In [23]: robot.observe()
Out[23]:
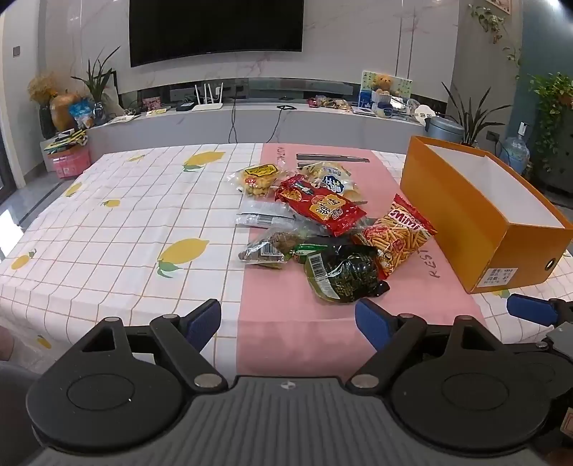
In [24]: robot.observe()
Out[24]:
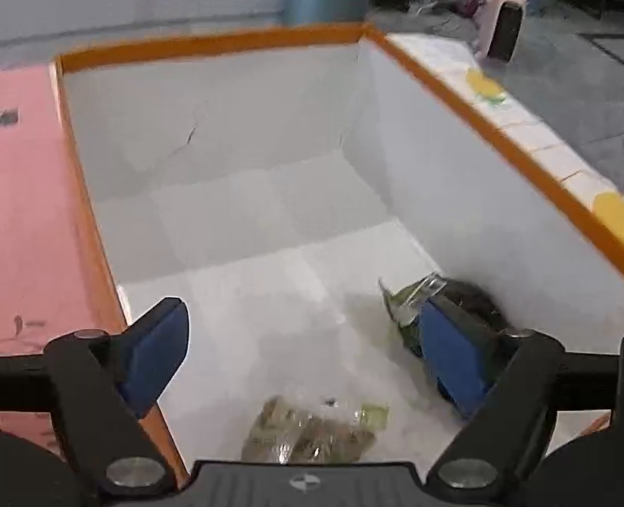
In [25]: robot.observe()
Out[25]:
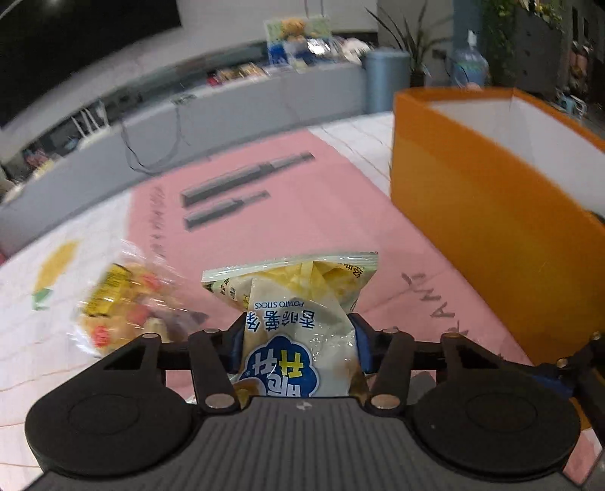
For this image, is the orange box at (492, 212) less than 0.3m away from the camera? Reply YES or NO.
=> YES
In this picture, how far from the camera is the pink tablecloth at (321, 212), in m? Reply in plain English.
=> About 0.27m.
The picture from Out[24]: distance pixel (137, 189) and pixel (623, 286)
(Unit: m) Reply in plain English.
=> Approximately 0.30m.
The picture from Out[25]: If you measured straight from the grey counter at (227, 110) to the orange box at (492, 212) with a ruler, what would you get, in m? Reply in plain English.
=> 1.33m
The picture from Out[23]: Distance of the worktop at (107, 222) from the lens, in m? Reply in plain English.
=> The camera is 0.38m from the worktop at (107, 222).
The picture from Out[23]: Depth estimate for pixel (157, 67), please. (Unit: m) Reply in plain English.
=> 1.46m, roughly.
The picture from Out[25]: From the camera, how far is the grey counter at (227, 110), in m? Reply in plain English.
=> I'd estimate 1.20m.
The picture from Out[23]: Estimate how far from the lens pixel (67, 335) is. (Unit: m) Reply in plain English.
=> 0.22m.
